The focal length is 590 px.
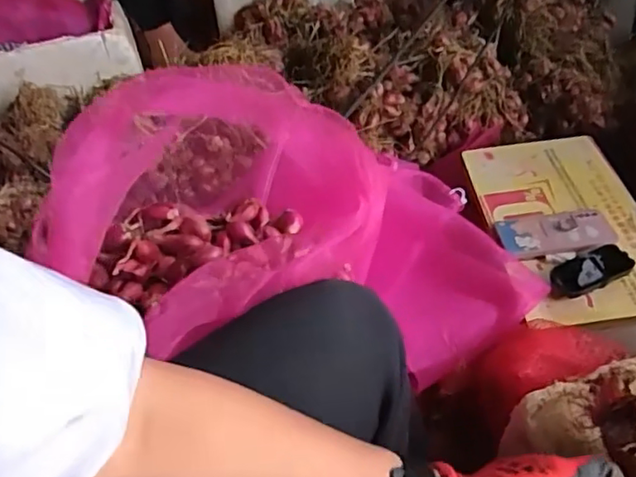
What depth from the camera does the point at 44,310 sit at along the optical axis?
0.273 m

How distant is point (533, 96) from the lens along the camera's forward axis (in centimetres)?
121.5

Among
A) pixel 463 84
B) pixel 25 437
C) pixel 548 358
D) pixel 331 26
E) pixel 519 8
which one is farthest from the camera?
pixel 331 26

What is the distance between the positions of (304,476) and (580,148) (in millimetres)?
905

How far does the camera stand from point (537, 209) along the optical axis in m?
0.953

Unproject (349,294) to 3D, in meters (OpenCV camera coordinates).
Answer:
(0.024, 0.043, 0.460)

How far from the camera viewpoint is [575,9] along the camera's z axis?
4.625 feet

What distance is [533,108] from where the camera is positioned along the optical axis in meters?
1.218

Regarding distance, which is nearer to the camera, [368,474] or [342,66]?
[368,474]

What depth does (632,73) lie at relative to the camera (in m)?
1.349

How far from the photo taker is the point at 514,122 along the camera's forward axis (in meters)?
1.195

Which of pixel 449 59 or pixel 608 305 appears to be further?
pixel 449 59

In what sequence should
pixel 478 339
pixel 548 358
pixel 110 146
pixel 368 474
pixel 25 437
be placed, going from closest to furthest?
pixel 25 437 → pixel 368 474 → pixel 110 146 → pixel 548 358 → pixel 478 339

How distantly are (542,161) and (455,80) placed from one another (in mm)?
224

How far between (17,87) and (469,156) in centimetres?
98.4

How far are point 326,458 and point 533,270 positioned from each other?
0.617 m

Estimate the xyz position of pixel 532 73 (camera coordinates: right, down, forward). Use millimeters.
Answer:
(466, -358, 1272)

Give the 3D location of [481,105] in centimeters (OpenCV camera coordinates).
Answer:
(32.8, -26.6, 117.8)

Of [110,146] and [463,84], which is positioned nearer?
[110,146]

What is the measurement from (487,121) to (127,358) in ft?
3.331

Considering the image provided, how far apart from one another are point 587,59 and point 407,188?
0.689 meters

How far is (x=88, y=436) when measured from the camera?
27.4 centimetres

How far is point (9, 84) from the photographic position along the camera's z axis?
1344 mm
